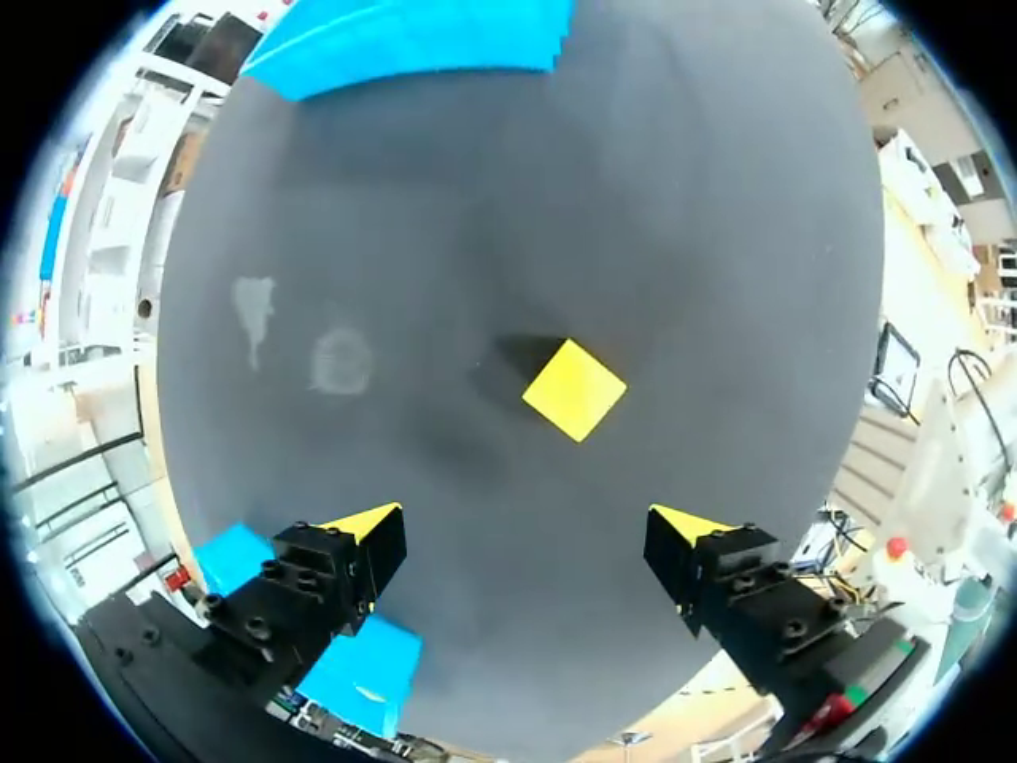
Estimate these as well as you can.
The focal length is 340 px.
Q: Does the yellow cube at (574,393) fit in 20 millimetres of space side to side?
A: No.
